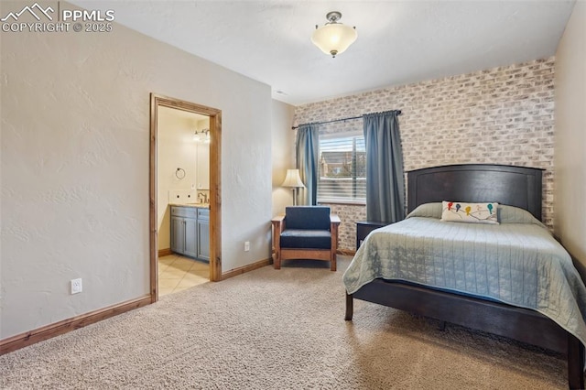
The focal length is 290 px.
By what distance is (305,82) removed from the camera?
412 centimetres

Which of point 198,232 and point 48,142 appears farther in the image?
point 198,232

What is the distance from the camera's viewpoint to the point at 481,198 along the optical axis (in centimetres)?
354

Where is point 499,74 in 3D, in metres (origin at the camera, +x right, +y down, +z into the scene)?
(2.51, -1.47, 3.54)

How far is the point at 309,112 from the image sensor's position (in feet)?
17.1

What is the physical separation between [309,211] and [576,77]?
10.4 feet

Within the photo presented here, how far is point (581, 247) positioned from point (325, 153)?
139 inches

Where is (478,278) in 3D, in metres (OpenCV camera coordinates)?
(1.24, 0.56, 1.95)

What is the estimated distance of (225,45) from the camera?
118 inches

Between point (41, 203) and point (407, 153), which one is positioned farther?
point (407, 153)

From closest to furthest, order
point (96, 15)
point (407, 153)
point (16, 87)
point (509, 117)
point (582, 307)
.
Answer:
point (582, 307), point (16, 87), point (96, 15), point (509, 117), point (407, 153)

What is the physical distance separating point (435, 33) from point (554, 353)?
2.75 metres

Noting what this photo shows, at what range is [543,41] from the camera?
2912 millimetres

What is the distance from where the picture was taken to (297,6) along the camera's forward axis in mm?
2314

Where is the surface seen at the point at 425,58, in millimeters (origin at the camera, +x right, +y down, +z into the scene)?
(1499, -1551, 3297)

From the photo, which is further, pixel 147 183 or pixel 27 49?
pixel 147 183

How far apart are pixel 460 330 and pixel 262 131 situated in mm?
3253

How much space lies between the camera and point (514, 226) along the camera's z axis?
2.86m

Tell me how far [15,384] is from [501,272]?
3.03 m

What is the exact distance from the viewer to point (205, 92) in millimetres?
3375

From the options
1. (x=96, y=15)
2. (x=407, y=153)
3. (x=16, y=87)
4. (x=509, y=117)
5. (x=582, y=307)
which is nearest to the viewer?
(x=582, y=307)

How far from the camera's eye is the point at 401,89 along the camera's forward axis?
14.0 feet

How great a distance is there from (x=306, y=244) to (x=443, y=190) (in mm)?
1944
